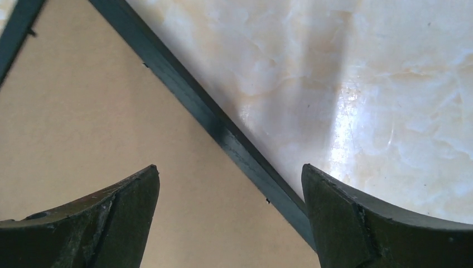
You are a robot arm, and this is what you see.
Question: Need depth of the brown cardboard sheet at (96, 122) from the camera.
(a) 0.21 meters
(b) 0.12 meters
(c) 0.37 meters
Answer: (a)

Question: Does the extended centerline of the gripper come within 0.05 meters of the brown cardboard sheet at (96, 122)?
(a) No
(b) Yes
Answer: (a)

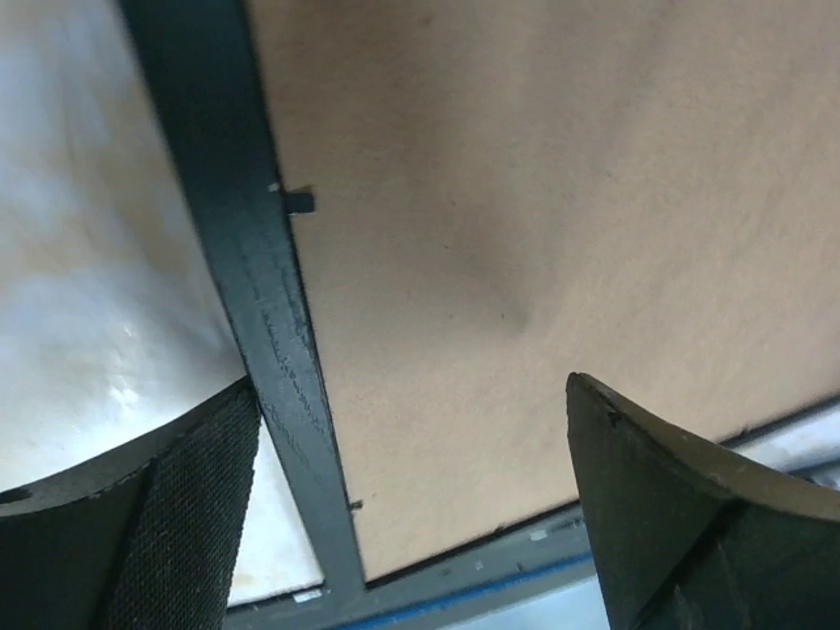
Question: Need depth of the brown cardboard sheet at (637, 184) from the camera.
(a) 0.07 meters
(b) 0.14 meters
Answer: (b)

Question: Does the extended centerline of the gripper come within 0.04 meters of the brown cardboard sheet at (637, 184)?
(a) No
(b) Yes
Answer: (a)

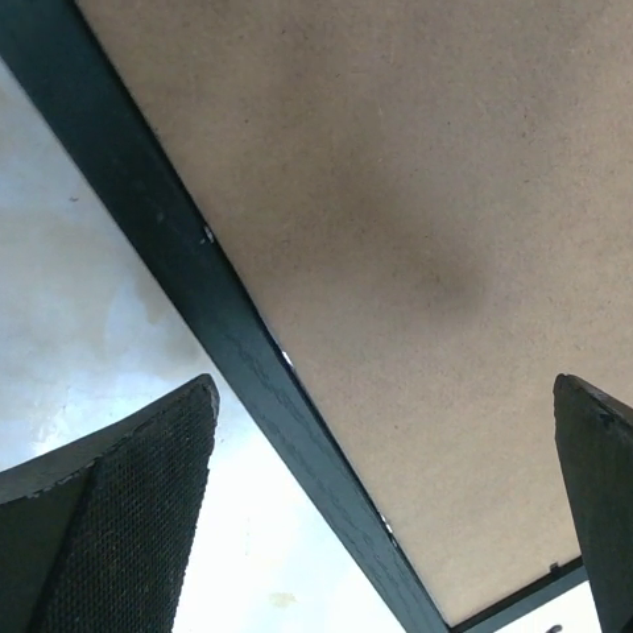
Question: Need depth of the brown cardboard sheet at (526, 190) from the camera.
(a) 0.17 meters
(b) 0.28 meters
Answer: (a)

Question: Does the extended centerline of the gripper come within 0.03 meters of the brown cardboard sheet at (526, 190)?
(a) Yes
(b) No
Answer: (b)

